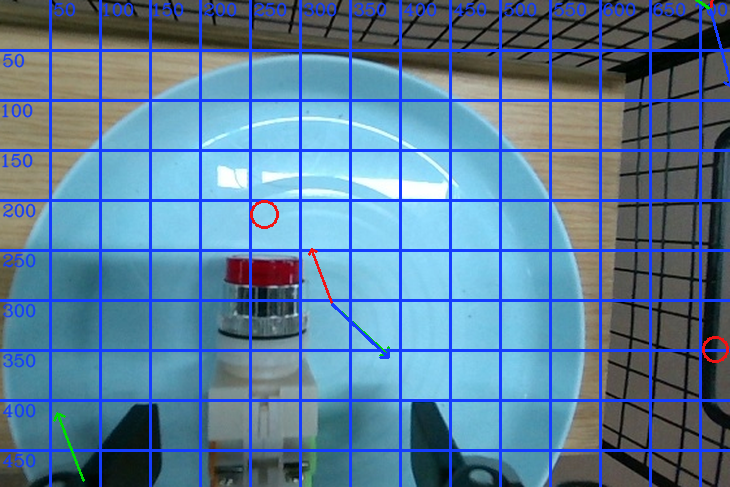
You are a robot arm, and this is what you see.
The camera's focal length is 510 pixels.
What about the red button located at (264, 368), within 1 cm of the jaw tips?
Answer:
No.
